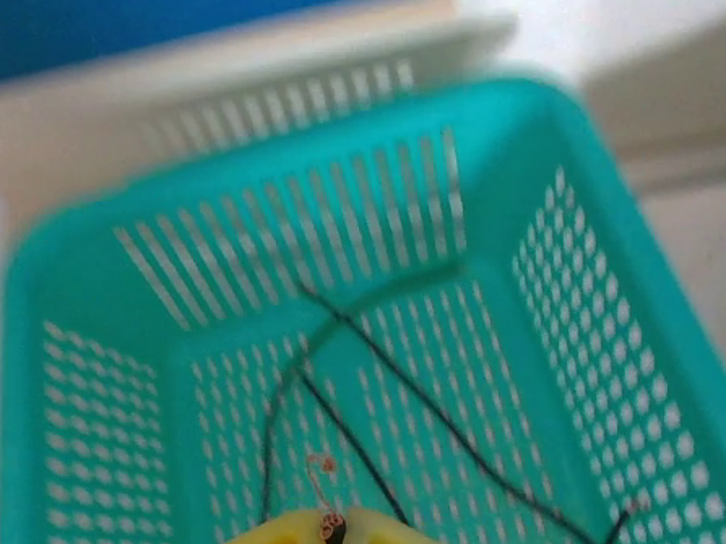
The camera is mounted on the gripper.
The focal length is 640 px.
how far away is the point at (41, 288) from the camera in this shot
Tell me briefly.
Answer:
28.0 cm, roughly.
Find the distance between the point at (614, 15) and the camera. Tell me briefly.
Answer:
I'd estimate 30.9 cm.
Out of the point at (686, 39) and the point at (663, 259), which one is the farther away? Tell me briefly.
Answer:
It's the point at (686, 39).
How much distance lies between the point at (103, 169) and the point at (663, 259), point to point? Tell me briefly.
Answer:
28.4 cm
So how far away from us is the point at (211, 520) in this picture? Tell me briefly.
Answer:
31.0 cm, roughly.
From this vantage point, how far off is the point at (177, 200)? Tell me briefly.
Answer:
Estimated at 28.9 cm.
